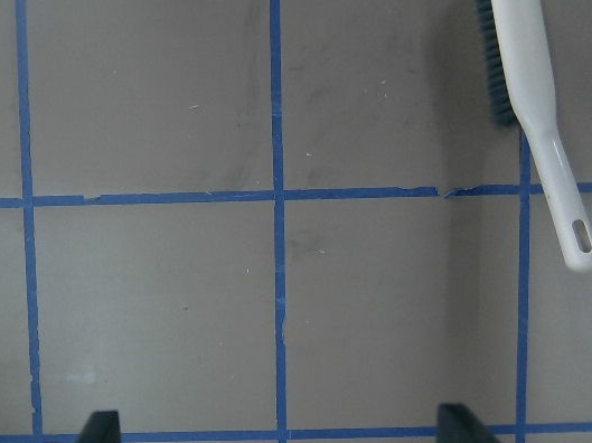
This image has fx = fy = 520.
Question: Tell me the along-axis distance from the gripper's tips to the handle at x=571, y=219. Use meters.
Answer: 0.266 meters

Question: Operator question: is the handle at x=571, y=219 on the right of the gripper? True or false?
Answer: True

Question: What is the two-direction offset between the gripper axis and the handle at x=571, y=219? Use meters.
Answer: Right by 0.256 meters; up by 0.041 meters

